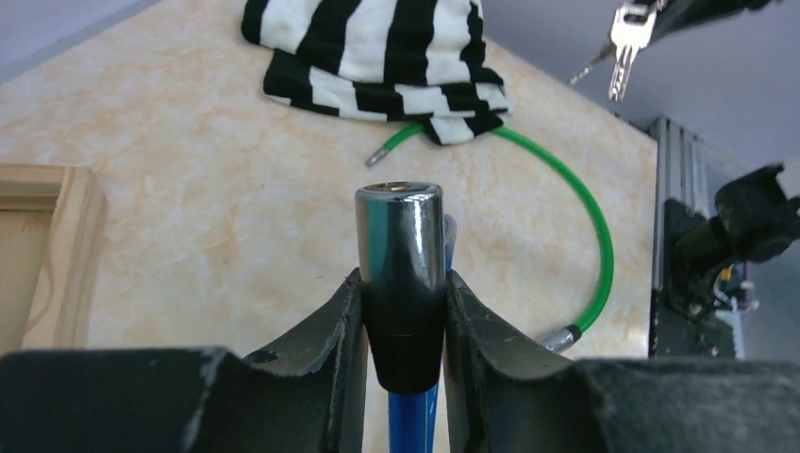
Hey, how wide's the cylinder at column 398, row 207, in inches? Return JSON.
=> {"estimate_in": 0.9}
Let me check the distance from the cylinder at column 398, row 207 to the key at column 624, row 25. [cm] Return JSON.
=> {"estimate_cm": 15.6}
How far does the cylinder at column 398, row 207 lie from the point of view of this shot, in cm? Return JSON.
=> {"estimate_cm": 10.2}
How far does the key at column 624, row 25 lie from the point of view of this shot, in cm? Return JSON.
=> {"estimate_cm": 18.3}
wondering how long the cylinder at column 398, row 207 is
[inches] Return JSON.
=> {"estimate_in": 2.4}
